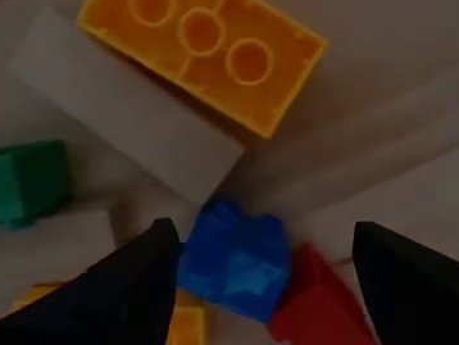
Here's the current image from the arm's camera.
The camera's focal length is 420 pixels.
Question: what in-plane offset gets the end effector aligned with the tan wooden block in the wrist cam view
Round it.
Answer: 0.04 metres left; 0.03 metres up

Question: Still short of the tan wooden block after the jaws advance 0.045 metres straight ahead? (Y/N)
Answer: N

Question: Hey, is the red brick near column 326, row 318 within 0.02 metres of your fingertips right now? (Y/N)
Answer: N

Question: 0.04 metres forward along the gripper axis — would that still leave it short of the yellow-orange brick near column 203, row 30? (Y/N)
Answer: N

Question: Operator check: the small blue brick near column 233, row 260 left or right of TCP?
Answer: Left

